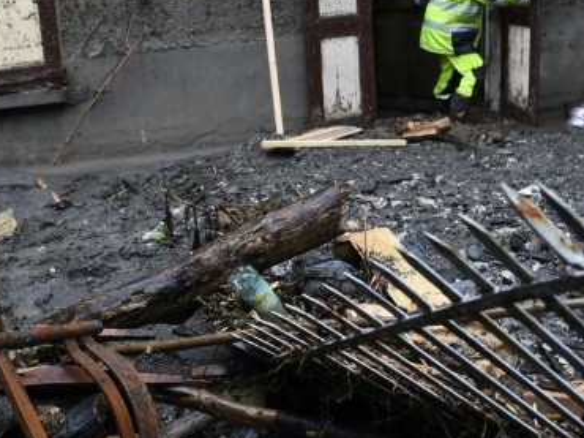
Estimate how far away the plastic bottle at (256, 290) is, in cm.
342.0
